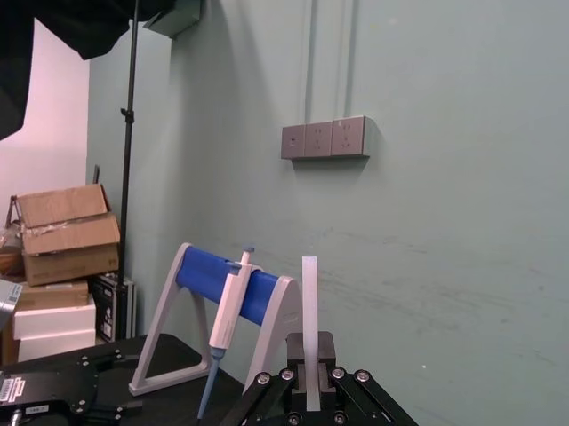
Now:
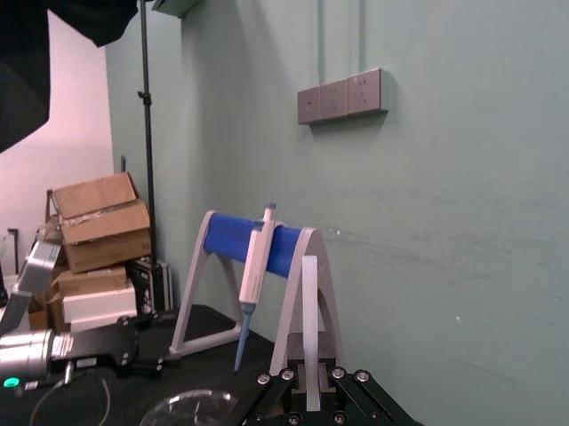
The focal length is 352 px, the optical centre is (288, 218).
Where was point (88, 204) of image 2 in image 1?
[54, 214]
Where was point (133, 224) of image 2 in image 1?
[101, 239]
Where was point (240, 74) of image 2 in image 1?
[227, 102]
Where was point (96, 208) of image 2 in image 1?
[63, 218]
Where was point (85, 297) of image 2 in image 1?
[41, 313]
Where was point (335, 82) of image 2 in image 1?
[320, 123]
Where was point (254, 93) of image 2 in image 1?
[239, 122]
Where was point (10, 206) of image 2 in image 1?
out of view
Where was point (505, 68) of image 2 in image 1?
[480, 132]
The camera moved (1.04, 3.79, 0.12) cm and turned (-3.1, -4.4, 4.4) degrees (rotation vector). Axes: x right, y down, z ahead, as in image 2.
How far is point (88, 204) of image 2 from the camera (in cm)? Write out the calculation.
Same point in image 1: (54, 214)
Lens distortion: small
Corrected for the turn = (54, 214) rotated by (3.1, 4.4, -4.4) degrees = (91, 212)
Disparity in y = 212 - 204 = 8 px, too small to triangulate
Depth by eye ~ 169.1 cm
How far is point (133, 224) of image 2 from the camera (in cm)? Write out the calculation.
Same point in image 1: (101, 239)
Lens distortion: small
Corrected for the turn = (101, 239) rotated by (3.1, 4.4, -4.4) degrees = (136, 232)
Disparity in y = 232 - 224 = 8 px, too small to triangulate
Depth by eye ~ 175.7 cm
